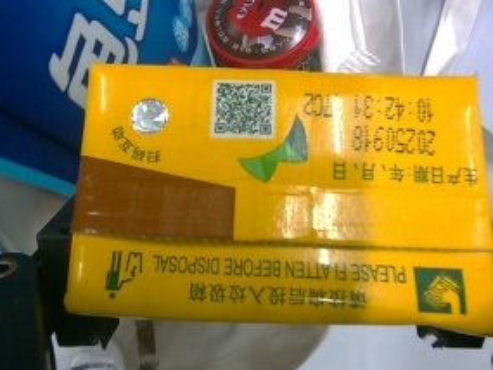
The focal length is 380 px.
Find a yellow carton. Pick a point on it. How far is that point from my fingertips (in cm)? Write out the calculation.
Where the fingertips would meet: pixel (255, 201), depth: about 11.2 cm
Yellow carton: pixel (284, 204), depth: about 7.2 cm
Forward = object depth - fingertip depth = 7.2 - 11.2 = -4.0 cm
Right of the fingertips: about 0.2 cm
Down from the fingertips: about -0.2 cm
Straight-line distance = sqrt(forward^2 + right^2 + down^2) = sqrt((-4.0)^2 + 0.2^2 + (-0.2)^2) = 4.0 cm
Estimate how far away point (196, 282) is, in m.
0.069
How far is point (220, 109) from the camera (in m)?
0.076
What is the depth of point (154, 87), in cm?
7.7
